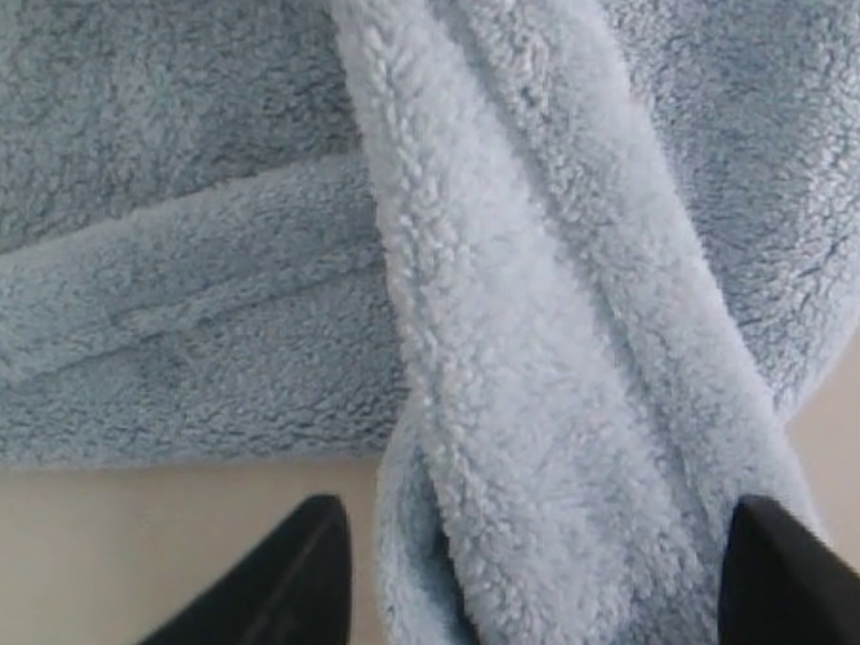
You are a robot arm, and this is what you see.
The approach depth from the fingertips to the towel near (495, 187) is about 0.03 metres.
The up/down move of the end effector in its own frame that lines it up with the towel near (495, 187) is 0.04 metres up.
